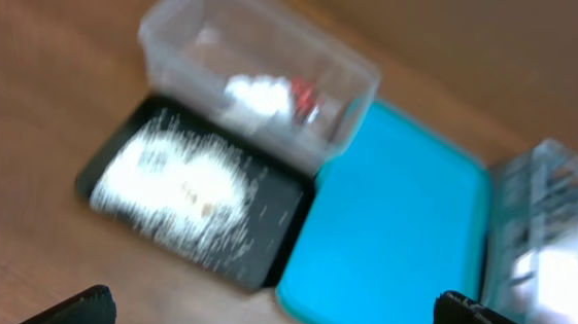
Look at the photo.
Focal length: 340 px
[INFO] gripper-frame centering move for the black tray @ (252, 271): left 1 inch, then down 9 inches
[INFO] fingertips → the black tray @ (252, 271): 14 inches
